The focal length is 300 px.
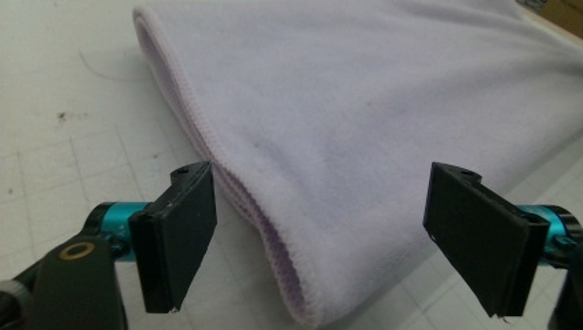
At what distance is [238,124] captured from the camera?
14.4 cm

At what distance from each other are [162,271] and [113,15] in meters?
0.213

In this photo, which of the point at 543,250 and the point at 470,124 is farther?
the point at 470,124

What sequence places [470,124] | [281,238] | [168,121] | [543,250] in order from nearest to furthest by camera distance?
1. [543,250]
2. [281,238]
3. [168,121]
4. [470,124]

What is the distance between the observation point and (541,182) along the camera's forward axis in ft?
0.601

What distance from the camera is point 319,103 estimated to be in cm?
17.4

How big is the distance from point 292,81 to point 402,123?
0.231ft

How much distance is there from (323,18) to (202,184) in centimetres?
18.7

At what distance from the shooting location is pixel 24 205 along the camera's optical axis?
0.117m

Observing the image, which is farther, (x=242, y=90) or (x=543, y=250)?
(x=242, y=90)

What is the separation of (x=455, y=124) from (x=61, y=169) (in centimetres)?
21.6

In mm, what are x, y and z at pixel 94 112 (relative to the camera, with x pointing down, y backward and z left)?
(-27, -152, 101)

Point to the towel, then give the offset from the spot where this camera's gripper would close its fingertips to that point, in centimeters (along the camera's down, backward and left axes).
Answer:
[358,138], offset (-2.2, -5.1, -2.7)

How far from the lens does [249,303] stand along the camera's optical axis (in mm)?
111

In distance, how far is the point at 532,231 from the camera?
0.062 m

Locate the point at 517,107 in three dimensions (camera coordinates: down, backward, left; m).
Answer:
(-0.042, -0.216, -0.165)

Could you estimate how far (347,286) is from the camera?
95 millimetres

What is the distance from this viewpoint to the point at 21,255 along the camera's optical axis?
0.350 ft
